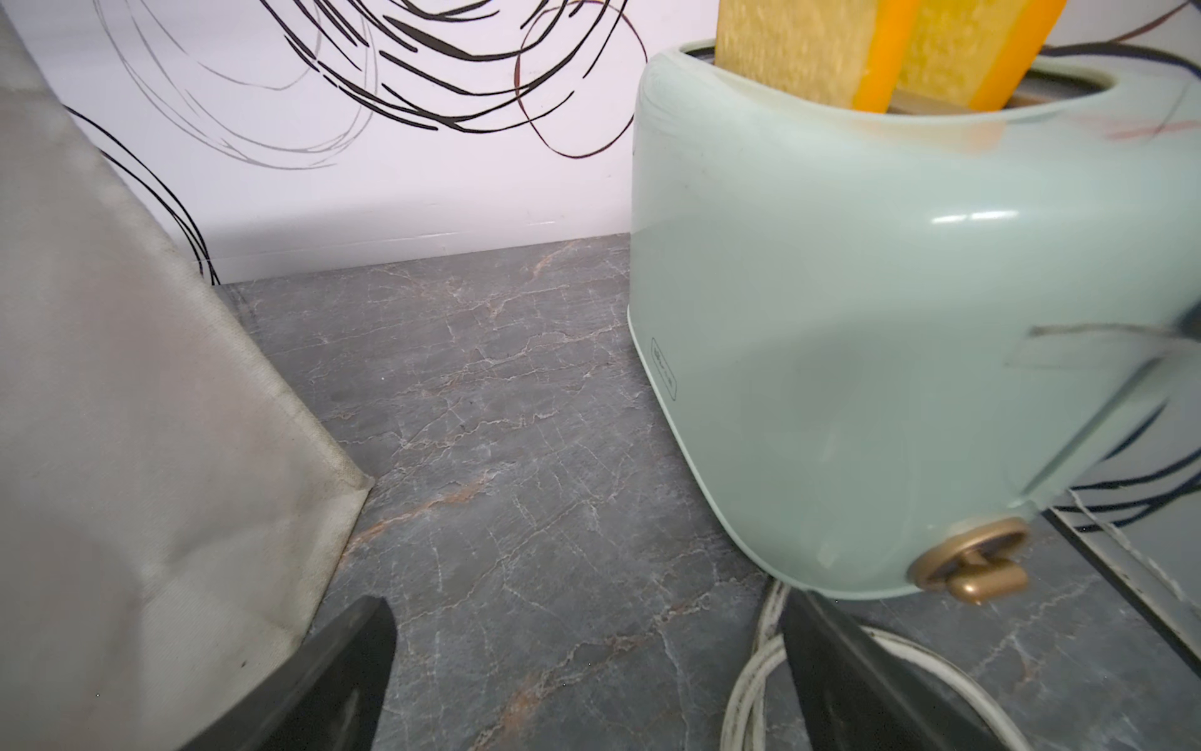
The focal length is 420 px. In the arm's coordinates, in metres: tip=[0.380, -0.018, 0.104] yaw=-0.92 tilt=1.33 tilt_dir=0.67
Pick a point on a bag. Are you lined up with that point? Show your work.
Bag: pixel (129, 390)
Where the gripper would land if lowered vertically: (606, 728)
Error right in the picture: about -0.141 m
Error up in the picture: about 0.053 m
Picture right, in the arm's axes = (cos(yaw), sin(yaw)) = (cos(-0.92), sin(-0.92)) = (0.606, -0.796)
Picture up, in the arm's axes = (-sin(yaw), cos(yaw)) = (0.796, 0.606)
Move = error right * picture right + error up * picture up = -0.141 * (0.606, -0.796) + 0.053 * (0.796, 0.606) = (-0.043, 0.144) m
Target = tip + move = (0.380, -0.018) + (-0.043, 0.144) = (0.337, 0.126) m
Length of the move = sqrt((-0.043)^2 + 0.144^2) = 0.150 m
Lined up (within 0.02 m)? 0.150 >= 0.02, so no
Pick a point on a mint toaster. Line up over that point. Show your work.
Mint toaster: pixel (877, 325)
Where the gripper would land if lowered vertically: (606, 728)
Error right in the picture: about 0.073 m
Error up in the picture: about 0.046 m
Picture right, in the arm's axes = (cos(yaw), sin(yaw)) = (cos(-0.92), sin(-0.92)) = (0.606, -0.796)
Picture up, in the arm's axes = (-sin(yaw), cos(yaw)) = (0.796, 0.606)
Move = error right * picture right + error up * picture up = 0.073 * (0.606, -0.796) + 0.046 * (0.796, 0.606) = (0.081, -0.030) m
Target = tip + move = (0.380, -0.018) + (0.081, -0.030) = (0.461, -0.048) m
Length of the move = sqrt(0.081^2 + (-0.030)^2) = 0.086 m
Lined up before the move (within 0.02 m)? 0.086 >= 0.02, so no
